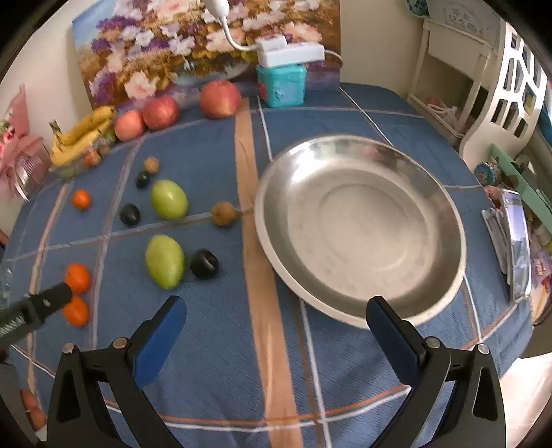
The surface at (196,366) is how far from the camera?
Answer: Its depth is about 15.1 centimetres.
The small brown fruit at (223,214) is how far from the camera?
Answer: Its depth is about 20.8 centimetres.
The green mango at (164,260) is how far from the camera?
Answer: Its depth is about 17.2 centimetres.
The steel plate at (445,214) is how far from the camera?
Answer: Its depth is about 19.3 centimetres.
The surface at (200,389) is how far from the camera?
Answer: Its depth is about 13.9 centimetres.
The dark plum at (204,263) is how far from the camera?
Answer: Its depth is about 18.3 centimetres.
